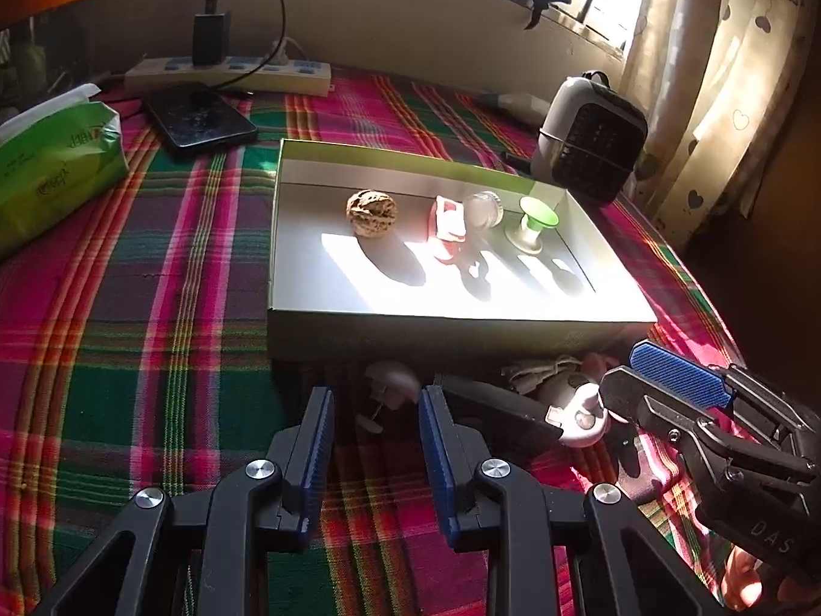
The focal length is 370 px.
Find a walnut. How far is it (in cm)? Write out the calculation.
Position in the image: (370, 212)
Opposite edges: (346, 213), (397, 213)
Size in the image = 397 - 346 = 51 px
Physical size ≈ 3.1 cm
Depth = focal length × physical size / size in the image = 370 × 3.1 / 51 = 22.5 cm
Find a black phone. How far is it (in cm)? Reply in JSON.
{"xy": [192, 118], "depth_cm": 27.5}
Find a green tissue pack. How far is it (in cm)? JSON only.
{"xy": [88, 165], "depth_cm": 17.7}
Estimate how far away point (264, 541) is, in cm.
6.4
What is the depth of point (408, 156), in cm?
24.8
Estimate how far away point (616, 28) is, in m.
0.479
